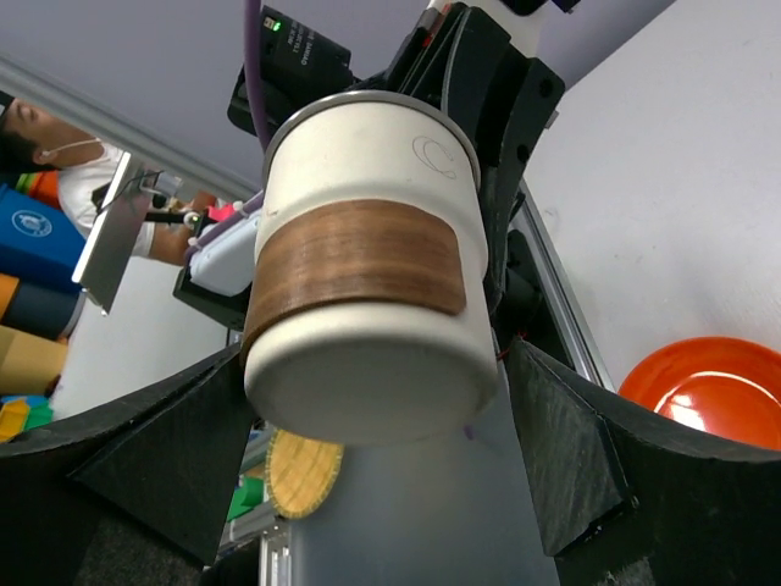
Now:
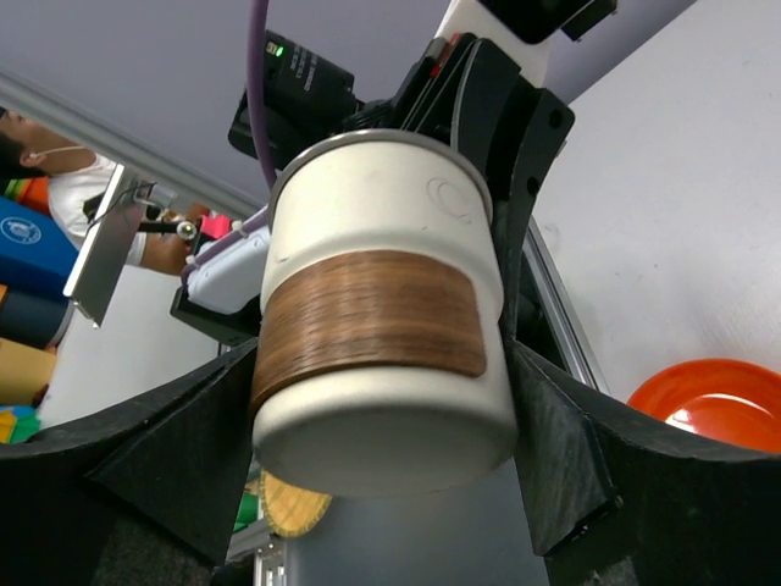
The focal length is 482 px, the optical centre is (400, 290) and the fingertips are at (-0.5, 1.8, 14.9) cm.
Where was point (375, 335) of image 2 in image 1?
[358, 274]
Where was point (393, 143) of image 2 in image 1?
[381, 104]
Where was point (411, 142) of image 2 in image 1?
[399, 103]
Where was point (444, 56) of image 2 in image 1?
[436, 26]
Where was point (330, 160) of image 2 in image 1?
[320, 120]
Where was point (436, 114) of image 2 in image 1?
[427, 83]
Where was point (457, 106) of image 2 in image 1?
[447, 74]
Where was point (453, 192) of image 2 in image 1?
[438, 149]
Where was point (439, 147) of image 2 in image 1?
[427, 108]
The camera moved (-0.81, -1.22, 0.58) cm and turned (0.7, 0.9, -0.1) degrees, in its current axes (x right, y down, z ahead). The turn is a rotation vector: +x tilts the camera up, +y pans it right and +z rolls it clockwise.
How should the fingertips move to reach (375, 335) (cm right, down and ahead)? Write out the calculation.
Match in image 1: (358, 274)
Lens distortion: small
Without the rotation = (358, 274) rotated by (-0.7, -0.9, 0.1) degrees = (350, 280)
Shift in y = 280 − 335 = -55 px
Pixels from centre = 280 − 290 = -10 px
Depth = (focal length × move down − pixels from centre × move ahead) ÷ shift = (482 × (-1.22) − (-10) × 0.58) ÷ (-55) = (-588.04 − (-5.8)) ÷ (-55) = -582.24 ÷ (-55) = 10.6 cm
Right of the camera = (x − centre x) × depth ÷ focal length = (375 − 400) × 10.6 ÷ 482 = -0.5 cm
Down from the camera = (y − centre y) × depth ÷ focal length = (335 − 290) × 10.6 ÷ 482 = 1.0 cm
Offset = (right, down, depth) − fingertips = (-0.5, 1.0, 10.6) − (-0.5, 1.8, 14.9) = (0.0, -0.8, -4.3) cm
If I closed now, would that point be between the fingertips? no
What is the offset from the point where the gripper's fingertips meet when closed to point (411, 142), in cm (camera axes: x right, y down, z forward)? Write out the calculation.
Match in image 1: (399, 103)
Lens distortion: small
Without the rotation = (399, 103) rotated by (-0.7, -0.9, 0.1) degrees = (392, 110)
Shift in y = 110 − 142 = -32 px
Pixels from centre = 110 − 290 = -180 px
Depth = (focal length × move down − pixels from centre × move ahead) ÷ shift = (482 × (-1.22) − (-180) × 0.58) ÷ (-32) = (-588.04 − (-104.4)) ÷ (-32) = -483.64 ÷ (-32) = 15.1 cm
Right of the camera = (x − centre x) × depth ÷ focal length = (411 − 400) × 15.1 ÷ 482 = 0.3 cm
Down from the camera = (y − centre y) × depth ÷ focal length = (142 − 290) × 15.1 ÷ 482 = -4.6 cm
Offset = (right, down, depth) − fingertips = (0.3, -4.6, 15.1) − (-0.5, 1.8, 14.9) = (0.8, -6.4, 0.2) cm
If I closed now, would that point be between the fingertips? no
